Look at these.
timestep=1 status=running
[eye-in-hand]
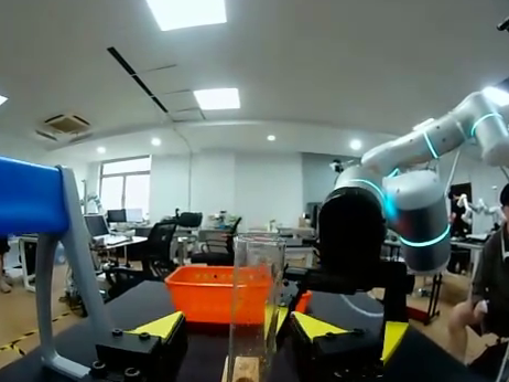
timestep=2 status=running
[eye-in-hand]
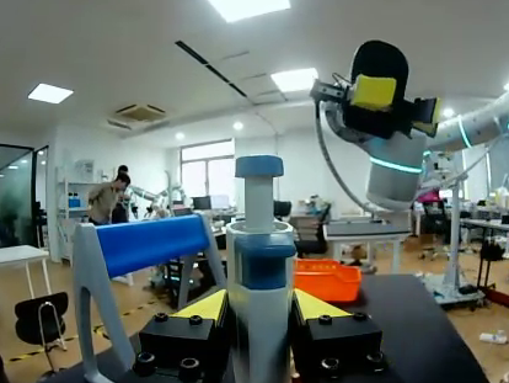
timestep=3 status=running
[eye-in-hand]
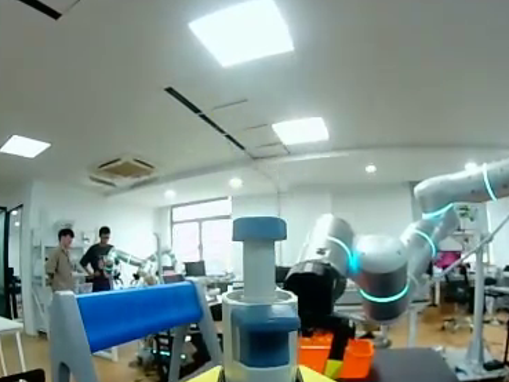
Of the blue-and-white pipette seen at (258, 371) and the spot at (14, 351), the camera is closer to the blue-and-white pipette seen at (258, 371).
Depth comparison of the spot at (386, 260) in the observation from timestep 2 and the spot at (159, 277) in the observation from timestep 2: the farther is the spot at (386, 260) in the observation from timestep 2.
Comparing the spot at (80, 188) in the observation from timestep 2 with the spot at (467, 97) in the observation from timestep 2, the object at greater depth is the spot at (80, 188) in the observation from timestep 2.
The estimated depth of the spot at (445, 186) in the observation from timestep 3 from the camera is 0.7 m.
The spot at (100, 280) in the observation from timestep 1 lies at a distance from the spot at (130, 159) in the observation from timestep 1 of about 4.2 m.
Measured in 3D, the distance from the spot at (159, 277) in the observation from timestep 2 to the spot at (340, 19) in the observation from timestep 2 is 3.5 m.
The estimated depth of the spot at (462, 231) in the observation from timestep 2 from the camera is 4.1 m.
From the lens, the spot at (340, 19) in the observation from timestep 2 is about 2.0 m away.
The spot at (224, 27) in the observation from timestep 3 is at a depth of 1.8 m.
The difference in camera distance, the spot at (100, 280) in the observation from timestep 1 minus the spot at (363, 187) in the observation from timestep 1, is 1.6 m.
